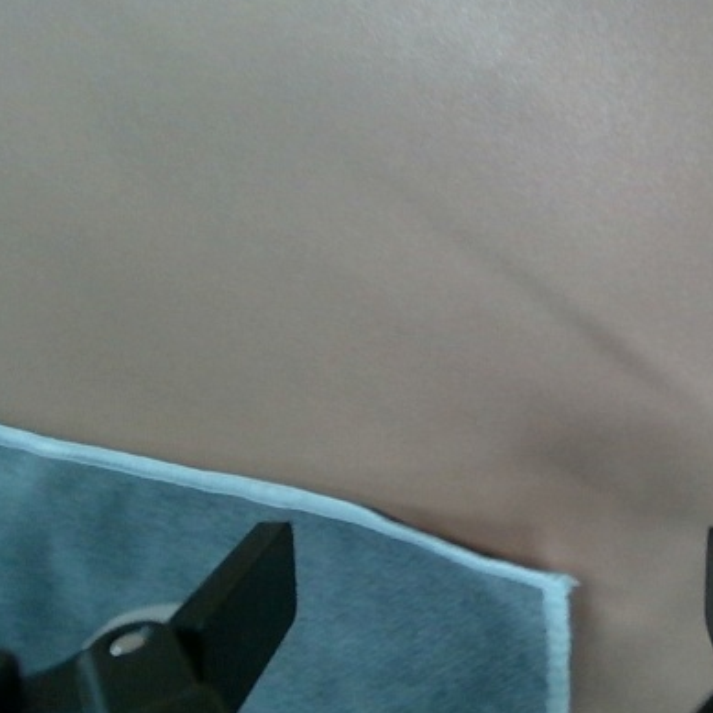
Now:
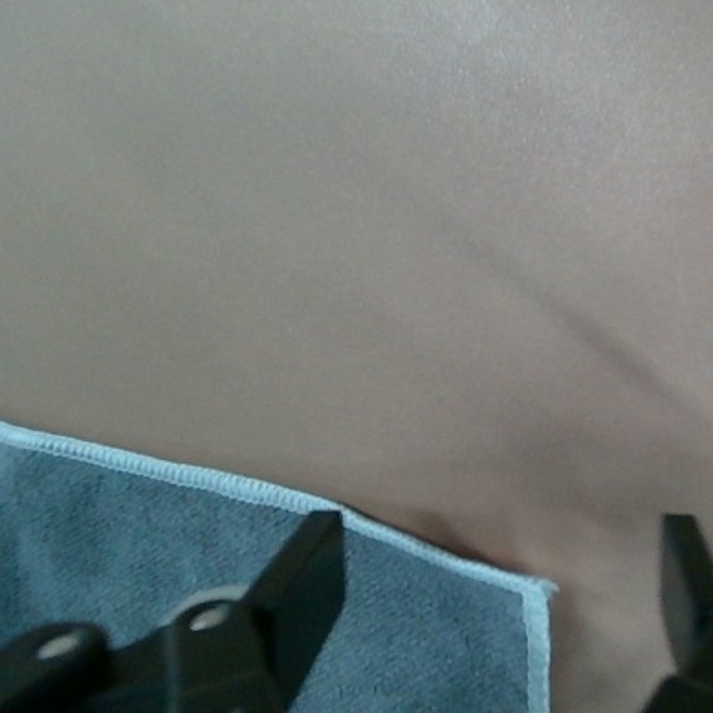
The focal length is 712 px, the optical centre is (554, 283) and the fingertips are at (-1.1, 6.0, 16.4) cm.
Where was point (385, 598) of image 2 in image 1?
[410, 595]
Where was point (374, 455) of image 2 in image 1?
[394, 458]
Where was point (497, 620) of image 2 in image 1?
[518, 613]
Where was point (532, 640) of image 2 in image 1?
[552, 632]
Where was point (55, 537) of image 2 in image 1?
[87, 543]
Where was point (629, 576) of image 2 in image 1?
[647, 569]
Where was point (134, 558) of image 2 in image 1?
[166, 561]
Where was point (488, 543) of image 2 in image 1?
[510, 541]
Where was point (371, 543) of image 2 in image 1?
[395, 543]
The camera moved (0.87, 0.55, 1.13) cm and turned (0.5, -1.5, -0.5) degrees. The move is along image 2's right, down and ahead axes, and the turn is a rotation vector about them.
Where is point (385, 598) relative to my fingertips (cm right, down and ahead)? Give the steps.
Same point in image 1: (410, 595)
Lens distortion: small
Corrected for the turn = (410, 595) rotated by (-0.5, 1.5, 0.5) degrees = (426, 600)
Parallax in x = 426 - 385 = 41 px
Pixels from centre = 426 - 554 = -128 px
Depth = (focal length · move right - pixels from centre · move ahead) / parallax = (712 · 0.87 - (-128) · 1.13) / 41 = (619.44 - (-144.64)) / 41 = 764.08 / 41 = 18.6 cm
Right of the camera = (x - centre x) · depth / focal length = (385 - 554) · 18.6 / 712 = -4.4 cm
Down from the camera = (y - centre y) · depth / focal length = (598 - 283) · 18.6 / 712 = 8.2 cm
From the fingertips = (right, down, depth) - fingertips = (-4.4, 8.2, 18.6) - (-1.1, 6.0, 16.4) = (-3.3, 2.2, 2.2) cm
Between the fingers? no
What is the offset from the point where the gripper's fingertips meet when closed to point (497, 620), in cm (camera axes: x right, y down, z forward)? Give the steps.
Same point in image 1: (518, 613)
Lens distortion: small
Corrected for the turn = (518, 613) rotated by (-0.5, 1.5, 0.5) degrees = (534, 620)
Parallax in x = 534 - 497 = 37 px
Pixels from centre = 534 - 554 = -20 px
Depth = (focal length · move right - pixels from centre · move ahead) / parallax = (712 · 0.87 - (-20) · 1.13) / 37 = (619.44 - (-22.6)) / 37 = 642.04 / 37 = 17.4 cm
Right of the camera = (x - centre x) · depth / focal length = (497 - 554) · 17.4 / 712 = -1.4 cm
Down from the camera = (y - centre y) · depth / focal length = (620 - 283) · 17.4 / 712 = 8.2 cm
From the fingertips = (right, down, depth) - fingertips = (-1.4, 8.2, 17.4) - (-1.1, 6.0, 16.4) = (-0.3, 2.2, 1.0) cm
Between the fingers? no
